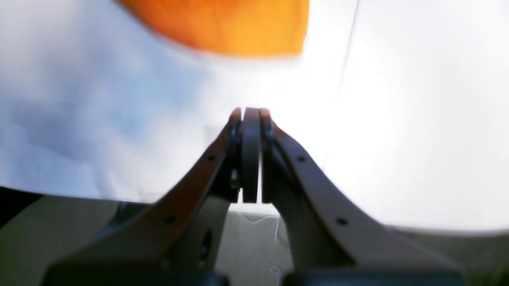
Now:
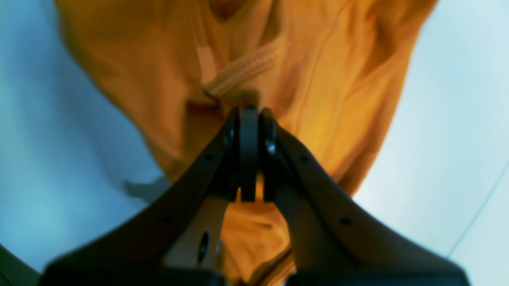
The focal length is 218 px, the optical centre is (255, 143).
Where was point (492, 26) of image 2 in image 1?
out of view
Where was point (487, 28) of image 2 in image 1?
out of view
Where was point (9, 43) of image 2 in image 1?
out of view
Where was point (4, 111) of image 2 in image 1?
out of view
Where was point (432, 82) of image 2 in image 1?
out of view
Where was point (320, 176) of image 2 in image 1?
on the gripper
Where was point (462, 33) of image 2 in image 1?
out of view
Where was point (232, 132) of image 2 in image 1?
on the gripper
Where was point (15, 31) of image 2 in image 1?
out of view
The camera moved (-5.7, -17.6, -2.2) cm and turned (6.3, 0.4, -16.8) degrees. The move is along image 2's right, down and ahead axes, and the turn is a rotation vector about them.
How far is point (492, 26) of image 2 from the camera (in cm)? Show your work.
Match in image 1: out of view, so can't triangulate
Depth by eye ~ 15.0 cm
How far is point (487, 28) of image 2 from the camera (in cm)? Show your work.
Match in image 1: out of view, so can't triangulate
Depth by eye ~ 15.0 cm
